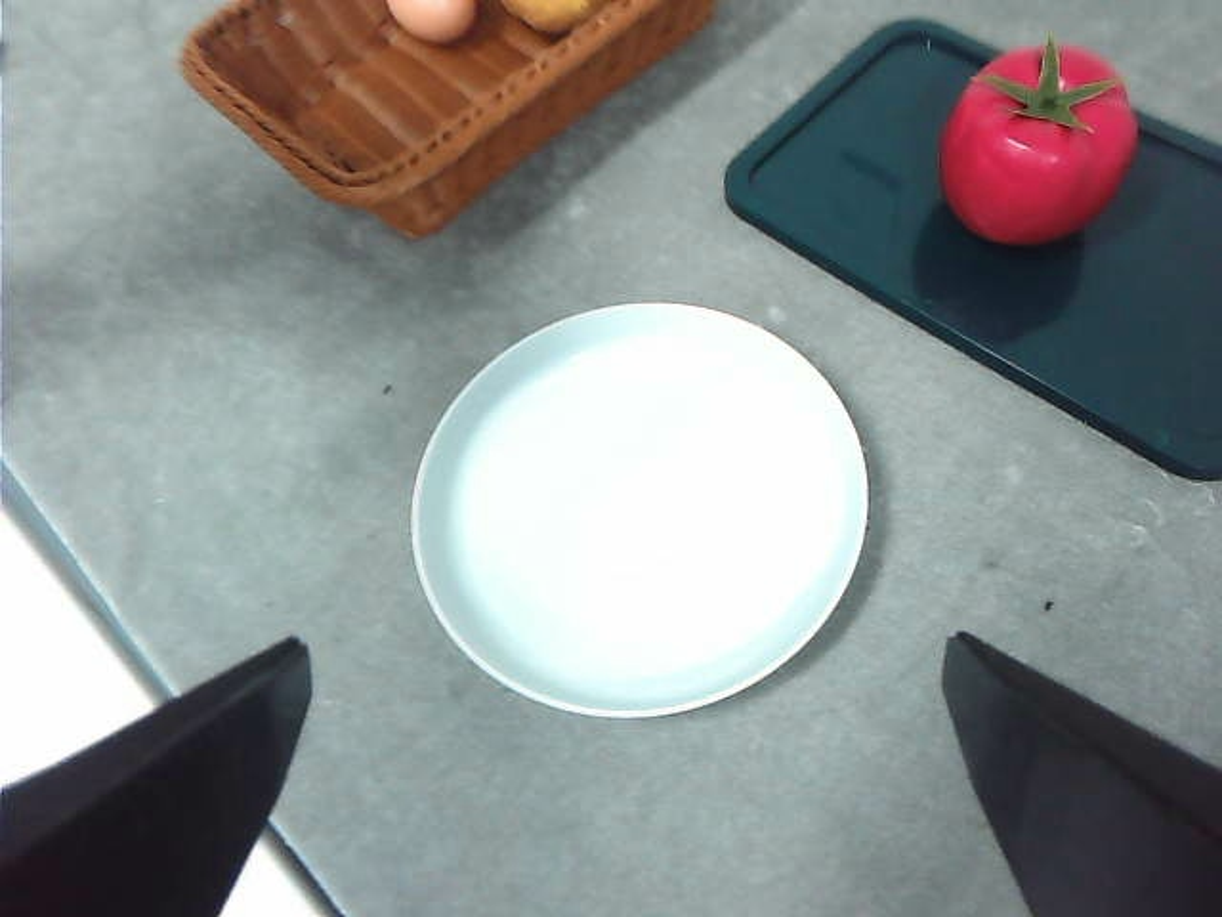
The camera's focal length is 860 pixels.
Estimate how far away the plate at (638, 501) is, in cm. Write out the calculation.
Physical span ≈ 18.3 cm
Edge pixels: (413, 510), (865, 510)
Apparent span = 865 - 413 = 452 px
Distance = focal length × physical span / apparent span = 860 × 18.3 / 452 = 34.8 cm
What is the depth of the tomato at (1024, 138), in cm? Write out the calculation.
Physical span ≈ 7.4 cm
Edge pixels: (956, 104), (1118, 185)
Apparent span = √((1118 - 956)² + (185 - 104)²) = 181 px
Distance = focal length × physical span / apparent span = 860 × 7.4 / 181 = 35.2 cm
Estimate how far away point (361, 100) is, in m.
0.509
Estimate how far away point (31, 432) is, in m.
0.434
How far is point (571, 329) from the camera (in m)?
0.394
